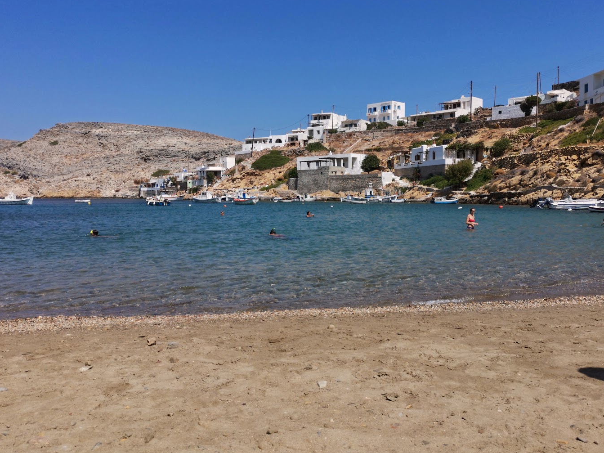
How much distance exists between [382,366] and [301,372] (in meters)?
1.00

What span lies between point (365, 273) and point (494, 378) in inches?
335

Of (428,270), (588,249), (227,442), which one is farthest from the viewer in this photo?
(588,249)

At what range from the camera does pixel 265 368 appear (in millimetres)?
5921

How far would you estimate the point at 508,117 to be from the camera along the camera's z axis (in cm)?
7286

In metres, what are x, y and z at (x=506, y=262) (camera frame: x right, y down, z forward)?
(6.79, 1.19, 15.44)

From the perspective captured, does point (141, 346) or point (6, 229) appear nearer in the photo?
point (141, 346)

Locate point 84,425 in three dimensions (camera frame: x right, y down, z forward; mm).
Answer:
(-2013, 1845, 4429)

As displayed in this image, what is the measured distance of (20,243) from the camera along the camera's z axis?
904 inches

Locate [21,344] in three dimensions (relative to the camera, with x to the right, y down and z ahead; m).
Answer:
(-4.30, 1.81, 7.29)

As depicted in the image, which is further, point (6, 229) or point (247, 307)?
point (6, 229)

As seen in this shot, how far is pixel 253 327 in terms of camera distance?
8.20m

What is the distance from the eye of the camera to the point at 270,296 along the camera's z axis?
36.6 feet

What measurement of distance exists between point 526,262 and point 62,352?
13938 millimetres

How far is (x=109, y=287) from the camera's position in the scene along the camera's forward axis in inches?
482

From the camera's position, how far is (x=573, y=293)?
35.7 ft

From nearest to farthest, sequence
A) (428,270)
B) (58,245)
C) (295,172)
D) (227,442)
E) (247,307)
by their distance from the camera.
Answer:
(227,442), (247,307), (428,270), (58,245), (295,172)

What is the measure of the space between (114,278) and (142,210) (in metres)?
47.0

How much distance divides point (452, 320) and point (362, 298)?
2.79 metres

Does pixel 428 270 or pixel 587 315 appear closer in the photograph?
pixel 587 315

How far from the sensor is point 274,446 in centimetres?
400

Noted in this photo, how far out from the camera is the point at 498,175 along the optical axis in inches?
2246

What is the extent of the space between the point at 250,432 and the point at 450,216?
3621 cm
